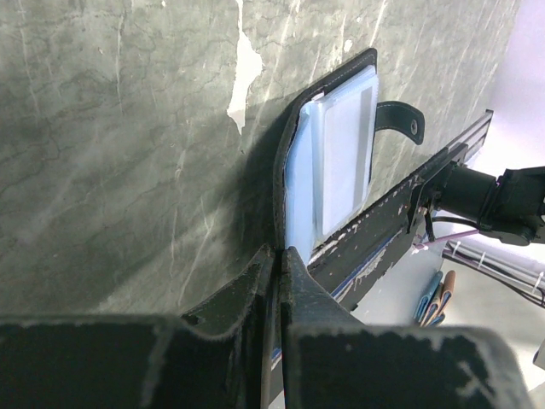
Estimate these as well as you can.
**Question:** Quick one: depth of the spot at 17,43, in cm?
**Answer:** 9.1 cm.

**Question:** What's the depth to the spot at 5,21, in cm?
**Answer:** 8.8 cm.

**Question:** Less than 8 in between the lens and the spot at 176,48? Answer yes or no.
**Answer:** Yes.

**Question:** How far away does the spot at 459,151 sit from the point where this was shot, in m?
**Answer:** 0.513 m.

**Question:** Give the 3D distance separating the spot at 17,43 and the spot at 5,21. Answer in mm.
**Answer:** 5 mm.

